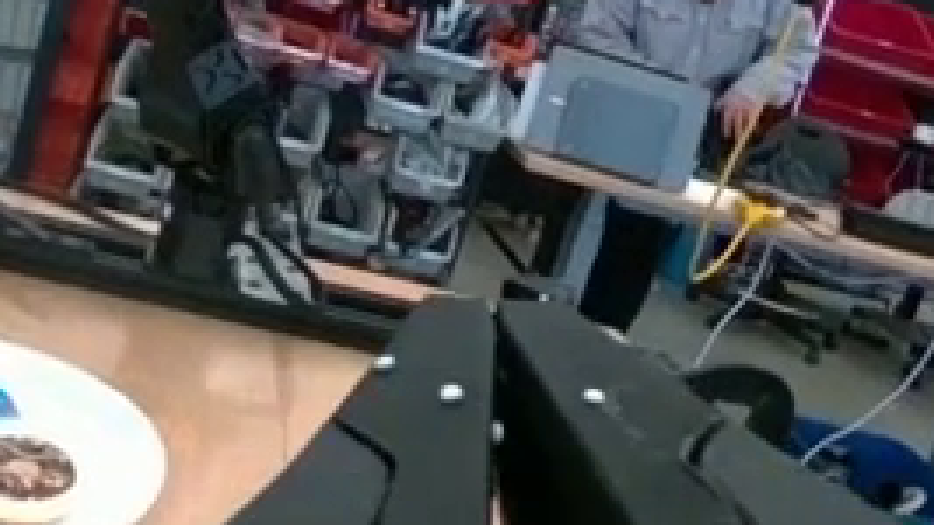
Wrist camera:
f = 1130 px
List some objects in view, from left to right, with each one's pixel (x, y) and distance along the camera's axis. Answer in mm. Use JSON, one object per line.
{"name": "red storage bin", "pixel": [351, 61], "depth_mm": 2297}
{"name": "gray box", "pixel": [620, 117], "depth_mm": 2271}

